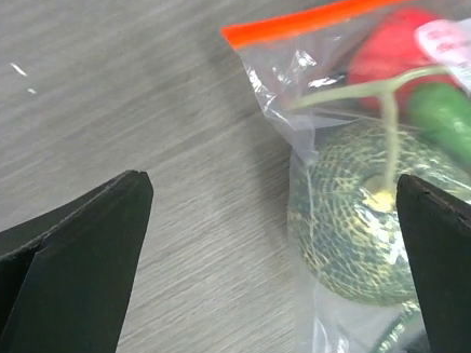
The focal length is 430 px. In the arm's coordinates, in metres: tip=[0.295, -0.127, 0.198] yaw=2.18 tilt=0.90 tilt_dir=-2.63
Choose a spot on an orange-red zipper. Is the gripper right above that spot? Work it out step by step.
Orange-red zipper: at (241, 35)
Going straight down, the gripper lands at: (245, 155)
Error right in the picture ≈ -0.009 m
Error up in the picture ≈ 0.067 m
Picture right, in the arm's axes = (cos(yaw), sin(yaw)) = (cos(2.18), sin(2.18)) = (-0.572, 0.820)
Picture up, in the arm's axes = (-sin(yaw), cos(yaw)) = (-0.820, -0.572)
Move = error right * picture right + error up * picture up = -0.009 * (-0.572, 0.820) + 0.067 * (-0.820, -0.572) = (-0.050, -0.046) m
New position = tip + move = (0.295, -0.127) + (-0.050, -0.046) = (0.245, -0.173) m
Distance to move = sqrt((-0.050)^2 + (-0.046)^2) = 0.068 m
Lined up (within 0.02 m)? 0.068 >= 0.02, so no
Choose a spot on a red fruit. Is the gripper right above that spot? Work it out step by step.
Red fruit: at (390, 53)
Going straight down, the gripper lands at: (245, 155)
Error right in the picture ≈ 0.084 m
Error up in the picture ≈ 0.066 m
Picture right, in the arm's axes = (cos(yaw), sin(yaw)) = (cos(2.18), sin(2.18)) = (-0.572, 0.820)
Picture up, in the arm's axes = (-sin(yaw), cos(yaw)) = (-0.820, -0.572)
Move = error right * picture right + error up * picture up = 0.084 * (-0.572, 0.820) + 0.066 * (-0.820, -0.572) = (-0.102, 0.031) m
New position = tip + move = (0.295, -0.127) + (-0.102, 0.031) = (0.193, -0.096) m
Distance to move = sqrt((-0.102)^2 + 0.031^2) = 0.107 m
Lined up (within 0.02 m)? 0.107 >= 0.02, so no
